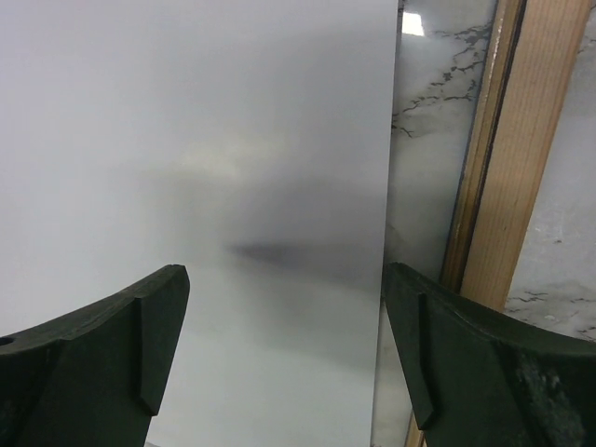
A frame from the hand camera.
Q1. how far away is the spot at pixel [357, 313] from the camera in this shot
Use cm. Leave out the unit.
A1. 16.6

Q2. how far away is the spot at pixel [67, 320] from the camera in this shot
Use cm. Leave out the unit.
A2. 8.9

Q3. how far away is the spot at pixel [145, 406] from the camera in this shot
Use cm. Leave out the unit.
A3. 10.8

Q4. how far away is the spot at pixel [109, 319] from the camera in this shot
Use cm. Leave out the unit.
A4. 9.0

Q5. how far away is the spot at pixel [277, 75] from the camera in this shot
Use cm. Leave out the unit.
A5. 14.0

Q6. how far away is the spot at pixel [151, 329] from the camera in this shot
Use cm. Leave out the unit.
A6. 11.2

